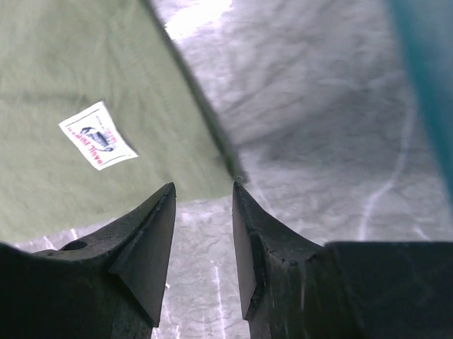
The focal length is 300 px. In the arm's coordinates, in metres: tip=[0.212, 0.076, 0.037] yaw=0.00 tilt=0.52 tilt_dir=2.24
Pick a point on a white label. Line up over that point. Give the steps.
White label: at (90, 129)
Going straight down, the gripper lands at: (222, 163)
Gap right in the image ≈ -0.089 m
Gap up in the image ≈ 0.010 m
Image right, in the arm's axes = (cos(yaw), sin(yaw)) = (cos(0.00), sin(0.00)) = (1.000, 0.000)
Image up, in the arm's axes = (-sin(yaw), cos(yaw)) = (0.000, 1.000)
Move = gap right · image right + gap up · image up = -0.089 · (1.000, 0.000) + 0.010 · (0.000, 1.000) = (-0.089, 0.010) m
Goal = tip + move = (0.212, 0.076) + (-0.089, 0.010) = (0.123, 0.086) m
Distance to move = √((-0.089)² + 0.010²) = 0.090 m
Lined up before the move (within 0.02 m)? 0.090 ≥ 0.02, so no
